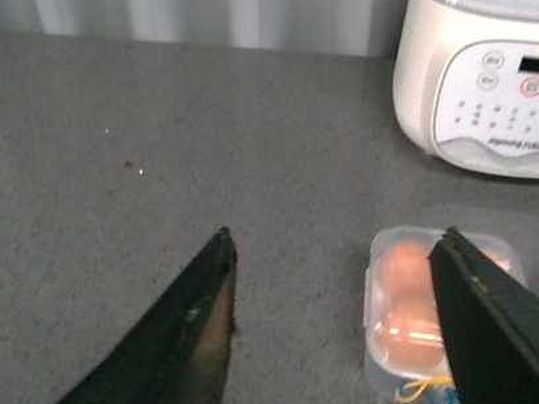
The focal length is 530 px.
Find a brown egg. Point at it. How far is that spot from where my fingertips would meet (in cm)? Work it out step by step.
Where the fingertips would meet: pixel (330, 247), depth: about 10.2 cm
Brown egg: pixel (410, 342), depth: about 30.8 cm
Forward = object depth - fingertip depth = 30.8 - 10.2 = 20.6 cm
Right of the fingertips: about 6.5 cm
Down from the fingertips: about 10.0 cm
Total distance = sqrt(forward^2 + right^2 + down^2) = sqrt(20.6^2 + 6.5^2 + 10.0^2) = 23.8 cm
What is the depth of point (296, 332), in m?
0.37
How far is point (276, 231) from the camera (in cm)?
45.8
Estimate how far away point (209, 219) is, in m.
0.47
